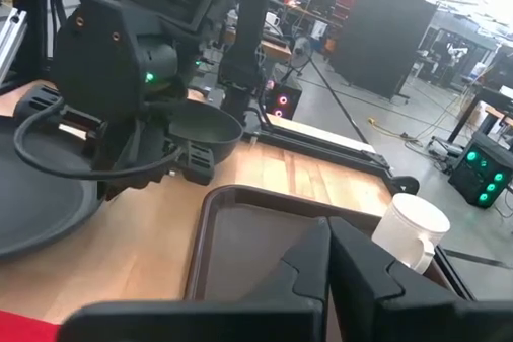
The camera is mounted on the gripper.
<question>Measured only along the gripper's pointing direction, how far away from the fingertips is the tray at (253, 222)?</question>
<answer>31.9 cm</answer>
<question>What translation of the gripper, in its own frame, lands the fingertips on the red napkin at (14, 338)?</question>
<answer>left by 22.4 cm, then down by 14.0 cm, then forward by 9.1 cm</answer>
<question>Say whether the arm needs to shift left or right to align with the tray at (253, 222).</question>
<answer>left</answer>
